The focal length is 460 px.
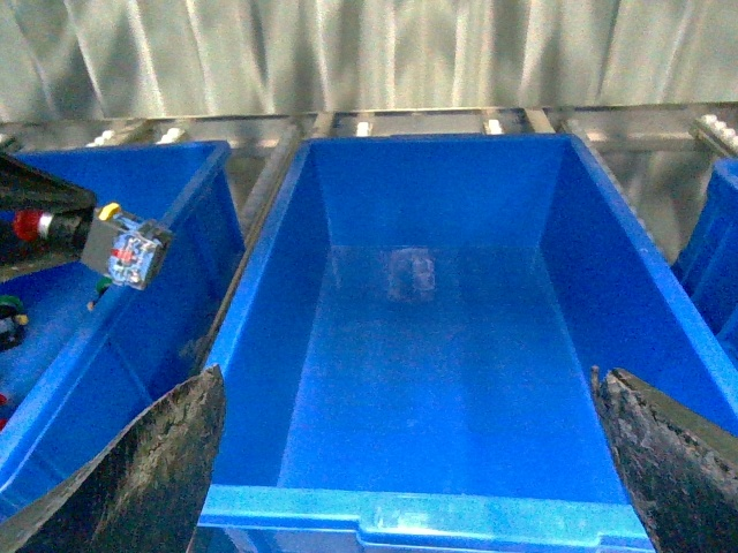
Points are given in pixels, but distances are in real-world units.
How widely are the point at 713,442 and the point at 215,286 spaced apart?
0.583 m

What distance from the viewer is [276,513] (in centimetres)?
23.5

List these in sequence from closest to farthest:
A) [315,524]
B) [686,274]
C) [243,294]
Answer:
1. [315,524]
2. [243,294]
3. [686,274]

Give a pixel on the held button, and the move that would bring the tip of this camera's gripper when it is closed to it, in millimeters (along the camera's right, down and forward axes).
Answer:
(125, 252), offset (-135, -38, 137)

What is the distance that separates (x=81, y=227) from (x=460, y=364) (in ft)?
1.369

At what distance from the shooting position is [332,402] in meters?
0.511

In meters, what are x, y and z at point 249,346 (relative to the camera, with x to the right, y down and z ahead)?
(-0.098, 0.052, 0.375)

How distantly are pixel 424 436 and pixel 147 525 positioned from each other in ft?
1.399

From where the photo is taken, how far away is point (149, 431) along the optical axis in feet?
0.256

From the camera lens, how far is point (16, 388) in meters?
0.519

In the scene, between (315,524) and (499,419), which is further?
(499,419)

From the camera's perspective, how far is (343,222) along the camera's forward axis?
71.5 cm

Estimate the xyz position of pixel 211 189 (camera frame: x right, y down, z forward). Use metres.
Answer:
(-0.201, -0.118, 0.583)

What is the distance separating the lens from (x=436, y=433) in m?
0.474

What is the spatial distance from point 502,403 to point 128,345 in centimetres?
37.7

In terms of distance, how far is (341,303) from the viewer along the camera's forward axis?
0.640 metres

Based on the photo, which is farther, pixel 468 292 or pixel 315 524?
pixel 468 292

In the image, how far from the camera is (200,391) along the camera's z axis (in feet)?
0.298
